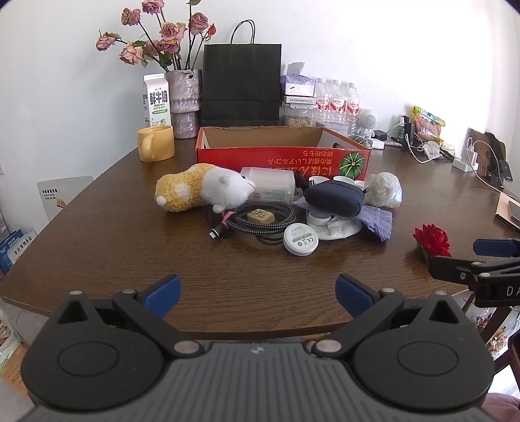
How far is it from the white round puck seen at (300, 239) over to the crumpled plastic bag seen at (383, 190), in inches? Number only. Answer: 7.1
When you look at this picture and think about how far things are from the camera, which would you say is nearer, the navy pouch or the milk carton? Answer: navy pouch
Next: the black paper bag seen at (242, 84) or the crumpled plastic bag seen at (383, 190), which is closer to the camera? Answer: crumpled plastic bag
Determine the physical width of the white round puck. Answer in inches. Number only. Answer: 1.6
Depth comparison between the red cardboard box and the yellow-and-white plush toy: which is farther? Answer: red cardboard box
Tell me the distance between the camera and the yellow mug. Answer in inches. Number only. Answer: 20.9
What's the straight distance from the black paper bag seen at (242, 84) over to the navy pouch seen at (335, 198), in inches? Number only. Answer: 23.5
